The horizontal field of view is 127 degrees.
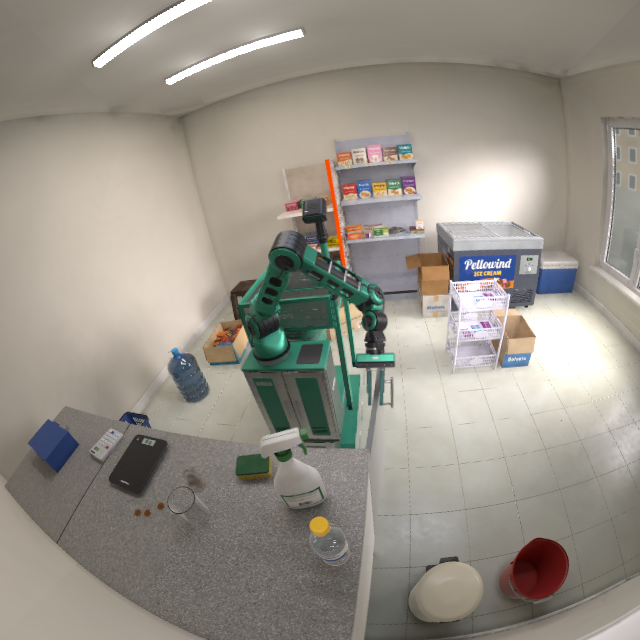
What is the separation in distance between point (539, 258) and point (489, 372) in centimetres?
136.8

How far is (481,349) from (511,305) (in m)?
0.89

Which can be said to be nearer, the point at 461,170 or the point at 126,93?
the point at 126,93

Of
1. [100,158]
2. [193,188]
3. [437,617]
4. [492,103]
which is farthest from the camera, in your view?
[193,188]

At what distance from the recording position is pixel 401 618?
742 millimetres

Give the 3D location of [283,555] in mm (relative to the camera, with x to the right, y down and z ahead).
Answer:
(-81, 524, 490)

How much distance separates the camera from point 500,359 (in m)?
2.00

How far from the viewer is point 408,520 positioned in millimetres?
1190

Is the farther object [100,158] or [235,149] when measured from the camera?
[235,149]

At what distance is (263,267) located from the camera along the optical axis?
3730 mm

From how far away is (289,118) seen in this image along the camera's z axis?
8.832 ft

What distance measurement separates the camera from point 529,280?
7.852ft

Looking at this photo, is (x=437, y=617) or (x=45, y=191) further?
(x=45, y=191)

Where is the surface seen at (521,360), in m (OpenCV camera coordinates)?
(1.599, 0.321, 1.894)

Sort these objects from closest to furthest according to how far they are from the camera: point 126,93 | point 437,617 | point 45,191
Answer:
point 437,617, point 45,191, point 126,93

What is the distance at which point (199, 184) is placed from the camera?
3227 millimetres

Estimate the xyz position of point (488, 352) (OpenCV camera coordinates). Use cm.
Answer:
(138.2, 26.7, 208.6)

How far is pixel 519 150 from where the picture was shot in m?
2.39

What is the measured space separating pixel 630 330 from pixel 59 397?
498.2cm

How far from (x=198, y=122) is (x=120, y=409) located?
3326 millimetres

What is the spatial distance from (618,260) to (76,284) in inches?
281.09

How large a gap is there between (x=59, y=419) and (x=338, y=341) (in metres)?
1.50

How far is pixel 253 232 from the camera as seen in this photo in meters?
3.49
